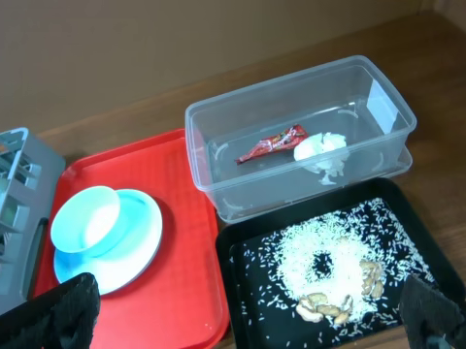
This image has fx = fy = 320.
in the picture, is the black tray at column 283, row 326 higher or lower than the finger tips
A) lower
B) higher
A)
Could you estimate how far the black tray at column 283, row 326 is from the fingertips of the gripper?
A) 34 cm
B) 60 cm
A)
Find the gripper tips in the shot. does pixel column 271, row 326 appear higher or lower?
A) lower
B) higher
A)
